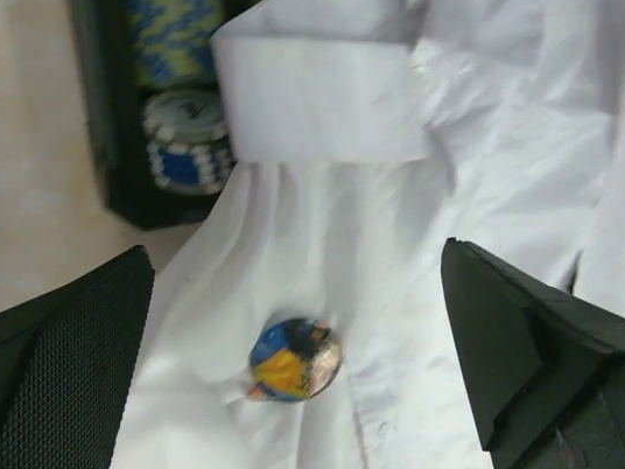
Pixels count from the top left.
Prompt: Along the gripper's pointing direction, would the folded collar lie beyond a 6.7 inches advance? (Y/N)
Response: N

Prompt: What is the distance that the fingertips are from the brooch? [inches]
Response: About 4.1 inches

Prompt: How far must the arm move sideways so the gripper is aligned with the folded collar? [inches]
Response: Right: 0.3 inches

